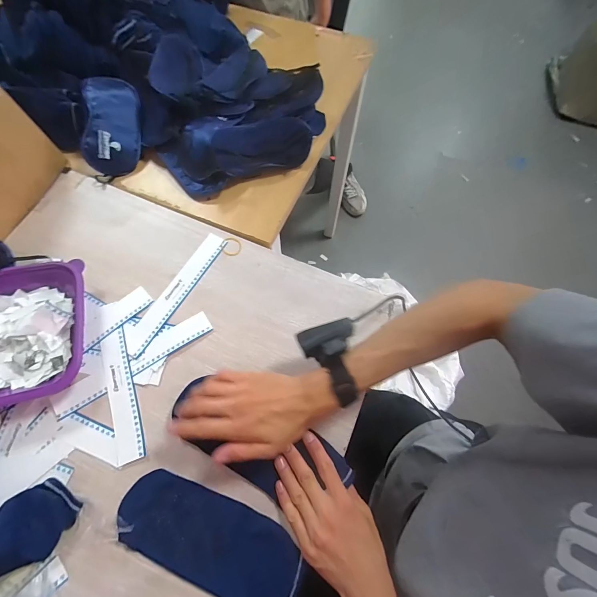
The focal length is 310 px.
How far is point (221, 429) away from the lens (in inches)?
13.18

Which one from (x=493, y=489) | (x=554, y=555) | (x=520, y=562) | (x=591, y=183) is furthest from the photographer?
(x=591, y=183)

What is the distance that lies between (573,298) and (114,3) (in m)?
0.871

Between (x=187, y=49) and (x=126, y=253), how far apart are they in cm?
41.9

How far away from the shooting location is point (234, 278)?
48.2 cm

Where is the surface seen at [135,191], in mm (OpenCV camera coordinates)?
(-285, -188, 546)

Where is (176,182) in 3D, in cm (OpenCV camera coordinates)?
(-21.8, -20.8, 55.7)

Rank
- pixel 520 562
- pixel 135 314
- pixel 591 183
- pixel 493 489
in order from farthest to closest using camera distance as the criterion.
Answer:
pixel 591 183 → pixel 135 314 → pixel 493 489 → pixel 520 562

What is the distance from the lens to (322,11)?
1018 millimetres

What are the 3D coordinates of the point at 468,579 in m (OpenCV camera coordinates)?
(0.162, 0.267, 0.296)

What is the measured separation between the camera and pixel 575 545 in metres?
0.229

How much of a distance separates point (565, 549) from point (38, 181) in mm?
802

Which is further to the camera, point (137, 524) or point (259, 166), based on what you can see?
point (259, 166)

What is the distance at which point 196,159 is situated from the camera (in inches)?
21.30

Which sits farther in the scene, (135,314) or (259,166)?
(259,166)

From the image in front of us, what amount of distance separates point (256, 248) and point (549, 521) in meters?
0.454

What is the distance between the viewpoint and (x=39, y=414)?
1.307ft

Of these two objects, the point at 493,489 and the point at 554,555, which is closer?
the point at 554,555

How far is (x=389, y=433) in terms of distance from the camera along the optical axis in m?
0.590

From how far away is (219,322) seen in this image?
0.453 metres

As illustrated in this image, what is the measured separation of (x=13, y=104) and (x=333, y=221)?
102.2 cm

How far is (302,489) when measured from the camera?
0.362m

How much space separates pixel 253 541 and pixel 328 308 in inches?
11.80
